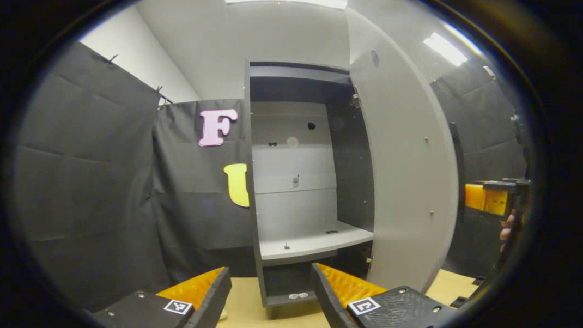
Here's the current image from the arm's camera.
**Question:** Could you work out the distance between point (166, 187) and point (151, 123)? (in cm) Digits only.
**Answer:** 63.1

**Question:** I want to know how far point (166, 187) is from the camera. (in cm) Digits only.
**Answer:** 101.6

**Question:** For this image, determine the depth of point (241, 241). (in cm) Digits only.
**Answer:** 106.5

